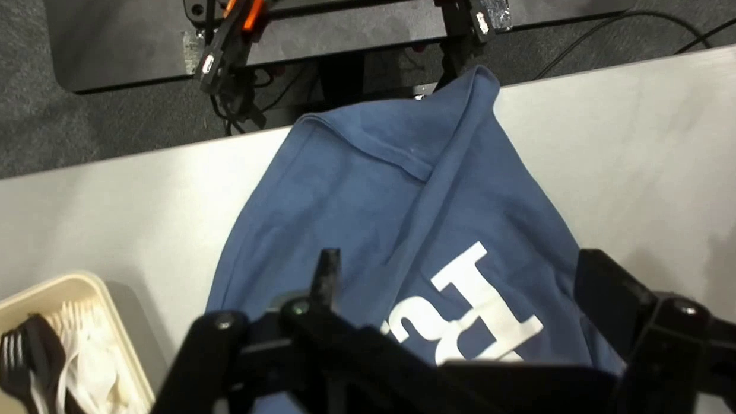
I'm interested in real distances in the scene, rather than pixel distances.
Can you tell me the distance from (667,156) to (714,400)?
0.260 m

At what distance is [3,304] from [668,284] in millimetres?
644

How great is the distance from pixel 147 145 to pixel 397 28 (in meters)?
0.992

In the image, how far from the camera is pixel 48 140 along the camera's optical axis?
3.925 ft

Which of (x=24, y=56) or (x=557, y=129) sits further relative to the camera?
(x=24, y=56)

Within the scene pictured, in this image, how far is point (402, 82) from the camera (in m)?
1.199

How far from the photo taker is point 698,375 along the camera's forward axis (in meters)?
0.084

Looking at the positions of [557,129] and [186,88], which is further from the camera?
[186,88]

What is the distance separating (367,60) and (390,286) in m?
0.936

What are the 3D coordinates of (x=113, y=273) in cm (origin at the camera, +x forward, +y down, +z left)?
(43.8, 6.7, 25.4)

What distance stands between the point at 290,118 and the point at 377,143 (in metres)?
0.754

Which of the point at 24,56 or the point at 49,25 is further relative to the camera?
the point at 24,56

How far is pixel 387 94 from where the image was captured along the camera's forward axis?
115.4 centimetres

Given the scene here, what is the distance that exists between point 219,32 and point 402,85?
85.0 cm

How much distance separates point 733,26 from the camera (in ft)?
4.203

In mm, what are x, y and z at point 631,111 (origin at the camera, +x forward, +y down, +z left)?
(459, -102, -279)

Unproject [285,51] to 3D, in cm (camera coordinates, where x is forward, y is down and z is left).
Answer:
(44.4, -15.8, 8.4)

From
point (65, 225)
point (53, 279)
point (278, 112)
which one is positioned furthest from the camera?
point (278, 112)

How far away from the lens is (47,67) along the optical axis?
1.200 m

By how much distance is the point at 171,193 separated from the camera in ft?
1.450

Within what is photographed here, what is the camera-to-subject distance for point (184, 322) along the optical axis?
1.439ft

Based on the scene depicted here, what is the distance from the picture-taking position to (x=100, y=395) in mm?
420

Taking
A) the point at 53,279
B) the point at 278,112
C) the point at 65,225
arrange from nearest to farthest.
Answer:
the point at 53,279 < the point at 65,225 < the point at 278,112
